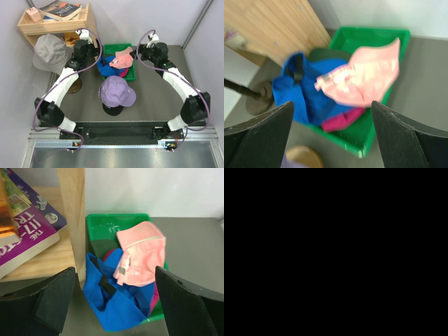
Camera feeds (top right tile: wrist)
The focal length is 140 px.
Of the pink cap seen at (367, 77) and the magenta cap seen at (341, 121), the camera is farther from the pink cap.
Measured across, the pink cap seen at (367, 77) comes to 8.1 inches.
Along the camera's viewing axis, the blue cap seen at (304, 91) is 15.1 inches out.
